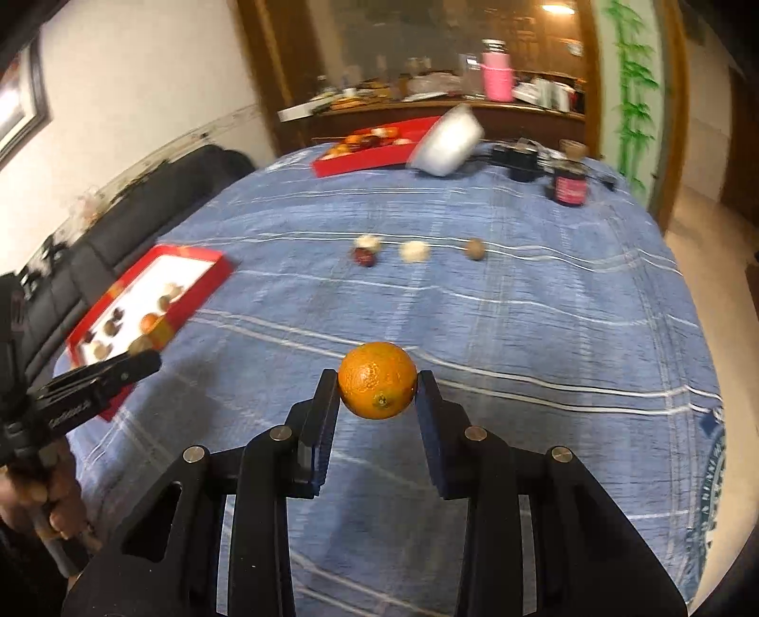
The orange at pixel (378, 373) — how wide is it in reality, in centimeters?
around 3.0cm
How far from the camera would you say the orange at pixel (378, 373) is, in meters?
around 0.105m
